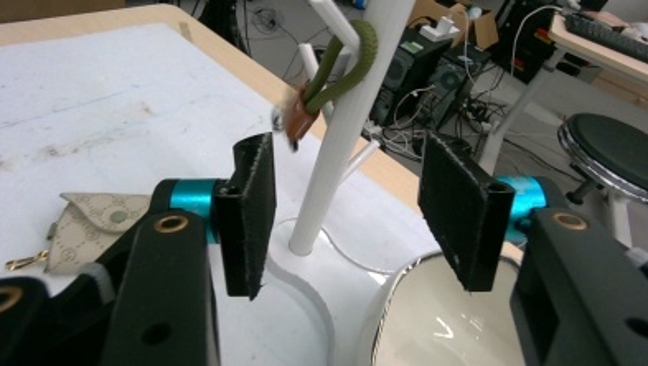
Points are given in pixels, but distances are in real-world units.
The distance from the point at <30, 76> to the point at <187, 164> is 0.20 metres.
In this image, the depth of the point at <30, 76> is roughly 0.37 metres.
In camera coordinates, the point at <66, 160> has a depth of 0.31 metres.
